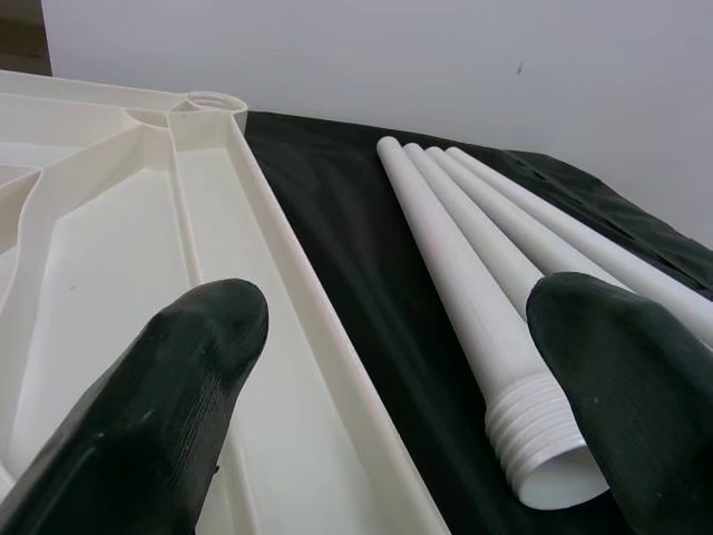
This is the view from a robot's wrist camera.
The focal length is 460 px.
The range from the camera to the point at 372,421 is 0.166 m.
The camera's distance to the point at 50,301 is greater than its distance to the point at 314,511 by 0.060 m.
The estimated depth of the point at 226,290 from the camera is 0.089 m.
Checking the point at 179,243 against the point at 636,464, the one with less depth is the point at 636,464.
The point at 618,220 sits 0.531 m from the camera.
Going straight from the point at 50,301 to the point at 618,220 covers 0.553 m.
Measured in 3D, the distance from the point at 226,290 to the point at 314,511 is 0.087 m.
